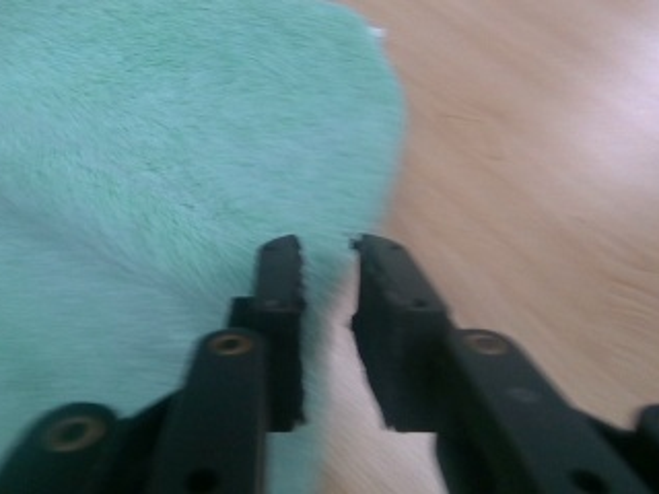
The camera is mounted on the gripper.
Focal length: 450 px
depth at the cloth at 60,206 (centimeters) = 15.4
depth at the surface at 118,196 (centimeters) = 15.8
depth at the surface at 590,83 (centimeters) = 22.3
depth at the surface at 443,373 (centimeters) = 7.5
depth at the surface at 17,398 (centimeters) = 12.1
depth at the surface at 417,134 (centimeters) = 19.7
closer: the surface at 11,33 or the surface at 21,245 = surface at 21,245
